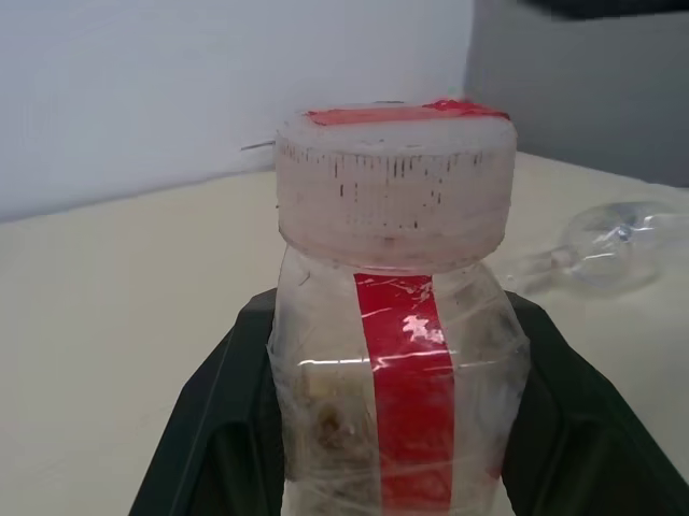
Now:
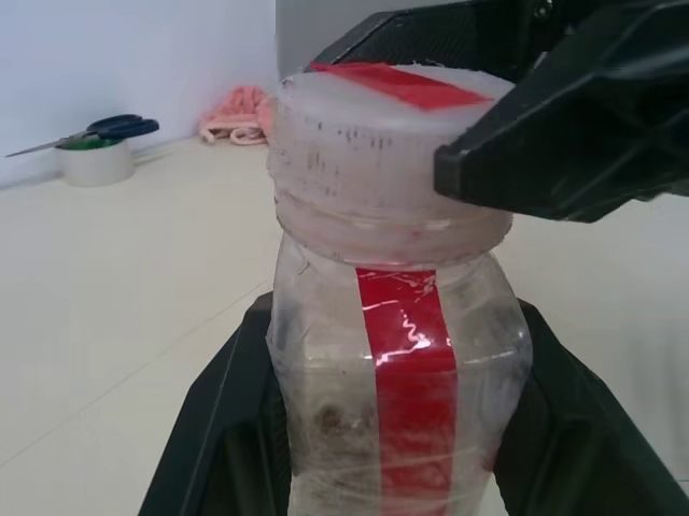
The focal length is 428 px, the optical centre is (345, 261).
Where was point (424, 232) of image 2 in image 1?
moved
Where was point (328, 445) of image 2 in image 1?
moved
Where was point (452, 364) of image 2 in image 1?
moved
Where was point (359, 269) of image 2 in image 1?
moved
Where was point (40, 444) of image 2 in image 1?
hidden
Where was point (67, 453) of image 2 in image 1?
hidden
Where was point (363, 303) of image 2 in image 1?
moved
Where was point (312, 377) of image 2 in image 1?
moved
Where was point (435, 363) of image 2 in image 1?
moved
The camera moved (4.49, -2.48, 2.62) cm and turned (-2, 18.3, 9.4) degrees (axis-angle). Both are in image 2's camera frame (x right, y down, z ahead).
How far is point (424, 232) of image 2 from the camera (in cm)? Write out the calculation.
Match in image 1: it moved, so can't triangulate
Depth ≈ 5.7 cm
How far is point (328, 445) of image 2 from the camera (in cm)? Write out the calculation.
Match in image 1: it moved, so can't triangulate
Depth ≈ 6.5 cm
